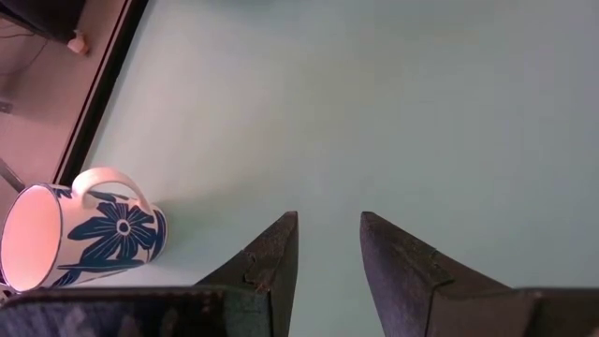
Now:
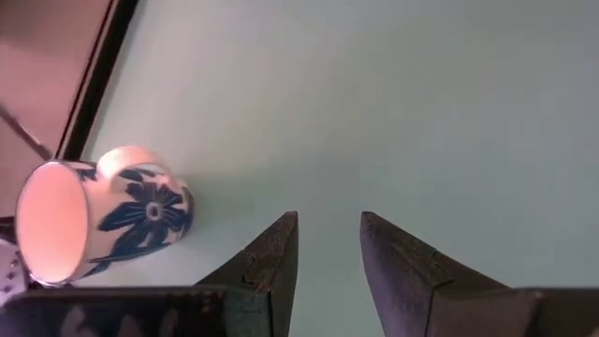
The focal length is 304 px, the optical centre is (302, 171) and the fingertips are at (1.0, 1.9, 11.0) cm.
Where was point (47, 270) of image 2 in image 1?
[21, 279]
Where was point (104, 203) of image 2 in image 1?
[75, 216]
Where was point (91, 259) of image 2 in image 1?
[60, 266]
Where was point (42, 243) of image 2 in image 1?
[20, 253]
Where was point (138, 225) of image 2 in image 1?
[108, 238]
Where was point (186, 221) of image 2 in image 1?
[157, 240]
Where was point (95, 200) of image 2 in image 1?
[68, 213]
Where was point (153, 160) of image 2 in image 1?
[125, 181]
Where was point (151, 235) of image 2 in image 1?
[120, 249]
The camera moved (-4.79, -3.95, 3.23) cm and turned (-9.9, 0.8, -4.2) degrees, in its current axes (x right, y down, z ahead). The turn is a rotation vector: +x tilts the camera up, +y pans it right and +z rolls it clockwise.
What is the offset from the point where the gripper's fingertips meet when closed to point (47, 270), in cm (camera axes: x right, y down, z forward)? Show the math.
Match in image 1: (21, 279)
Lens distortion: small
Without the rotation = (21, 279) rotated by (9.9, -0.8, 4.2) degrees = (19, 204)
Shift in y = 204 - 270 = -66 px
Pixels from centre = 204 - 171 = 33 px
Depth = (focal length × move down - pixels from centre × move ahead) / shift = (304 × (-3.95) - 33 × 3.23) / (-66) = (-1200.8 - 106.59) / (-66) = -1307.39 / (-66) = 19.8 cm
Right of the camera ≈ -16.8 cm
Down from the camera ≈ 6.5 cm
From the fingertips = (right, down, depth) - fingertips = (-16.8, 6.5, 19.8) - (1.0, 1.9, 11.0) = (-17.8, 4.6, 8.8) cm
Between the fingers? no
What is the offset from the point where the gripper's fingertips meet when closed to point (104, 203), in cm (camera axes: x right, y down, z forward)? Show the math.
Match in image 1: (75, 216)
Lens distortion: small
Without the rotation = (75, 216) rotated by (9.9, -0.8, 4.2) degrees = (69, 146)
Shift in y = 146 - 203 = -57 px
Pixels from centre = 146 - 171 = -25 px
Depth = (focal length × move down - pixels from centre × move ahead) / shift = (304 × (-3.95) - (-25) × 3.23) / (-57) = (-1200.8 - (-80.75)) / (-57) = -1120.05 / (-57) = 19.6 cm
Right of the camera = (x - centre x) × depth / focal length = (104 - 302) × 19.6 / 304 = -12.8 cm
Down from the camera = (y - centre y) × depth / focal length = (203 - 171) × 19.6 / 304 = 2.1 cm
From the fingertips = (right, down, depth) - fingertips = (-12.8, 2.1, 19.6) - (1.0, 1.9, 11.0) = (-13.8, 0.2, 8.6) cm
Between the fingers? no
